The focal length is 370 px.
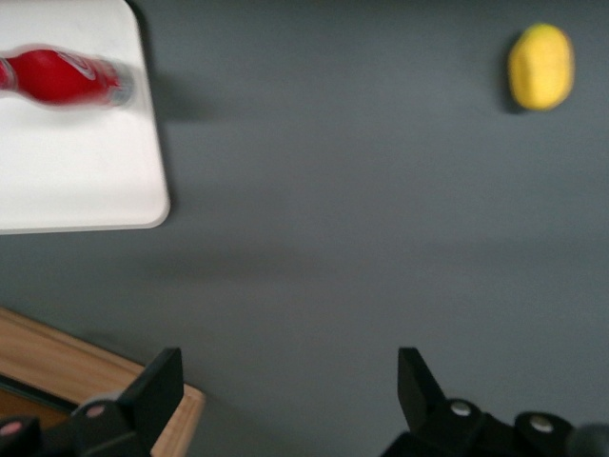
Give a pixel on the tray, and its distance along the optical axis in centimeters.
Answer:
[76,170], 45.4 centimeters

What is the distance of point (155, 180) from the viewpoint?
17.97 inches

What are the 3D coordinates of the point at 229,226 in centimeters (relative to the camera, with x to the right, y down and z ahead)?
(-10.3, -0.4, 47.8)

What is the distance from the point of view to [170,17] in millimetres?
399

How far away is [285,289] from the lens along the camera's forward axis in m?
0.508

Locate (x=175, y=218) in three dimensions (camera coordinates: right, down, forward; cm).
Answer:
(-17.3, -1.4, 47.5)

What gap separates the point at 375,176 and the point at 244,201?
168 millimetres

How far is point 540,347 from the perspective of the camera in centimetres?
54.1

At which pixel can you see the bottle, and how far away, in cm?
(63, 79), 31.3 cm

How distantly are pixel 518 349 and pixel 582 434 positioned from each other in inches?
20.55

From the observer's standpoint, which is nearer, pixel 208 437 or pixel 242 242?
pixel 242 242

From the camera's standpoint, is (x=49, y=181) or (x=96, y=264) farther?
(x=96, y=264)

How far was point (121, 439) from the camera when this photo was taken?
0.078 meters

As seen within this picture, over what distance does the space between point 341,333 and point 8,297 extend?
47.6 centimetres

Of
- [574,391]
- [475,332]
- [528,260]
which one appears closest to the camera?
[528,260]

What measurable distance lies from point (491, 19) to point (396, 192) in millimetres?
216

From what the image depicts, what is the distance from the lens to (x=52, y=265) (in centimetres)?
49.7

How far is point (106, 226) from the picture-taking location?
1.565 feet

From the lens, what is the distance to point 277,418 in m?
0.583
